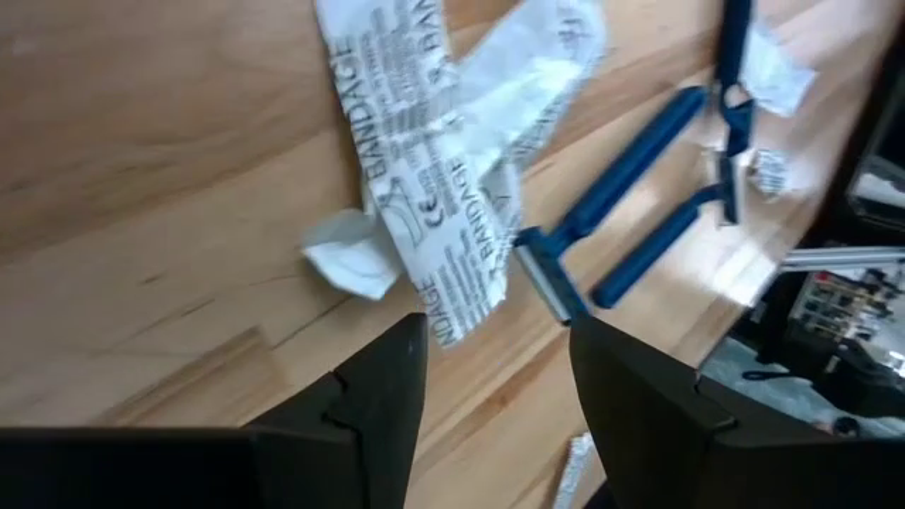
**If your gaze crosses the photo side to side and lands on the blue razor at (622,176) earlier than the crumpled white bandage sachet at (426,157), which edge is it heading toward, right or left?
[A] left [B] right**
A

**Suppose a caption reads 'the blue razor at (622,176) appears on the right side of the crumpled white bandage sachet at (426,157)'. Is the caption in error?
[A] yes [B] no**
B

